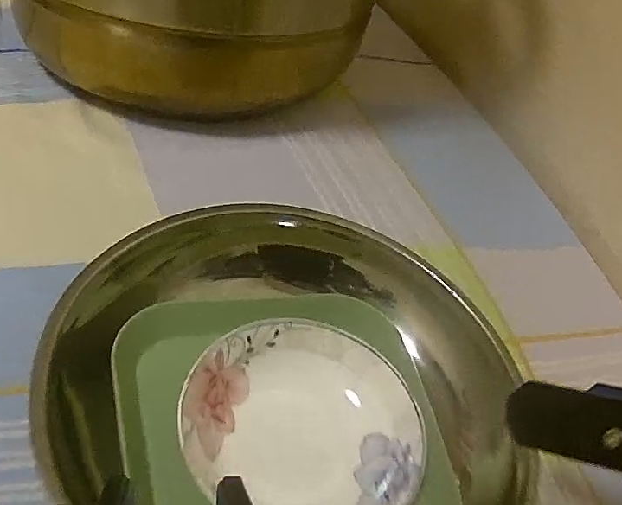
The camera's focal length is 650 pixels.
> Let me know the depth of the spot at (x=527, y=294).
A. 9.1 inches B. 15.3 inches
B. 15.3 inches
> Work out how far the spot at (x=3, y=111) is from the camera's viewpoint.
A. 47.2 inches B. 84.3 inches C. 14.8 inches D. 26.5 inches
C. 14.8 inches
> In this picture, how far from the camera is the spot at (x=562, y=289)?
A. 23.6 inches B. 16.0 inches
B. 16.0 inches
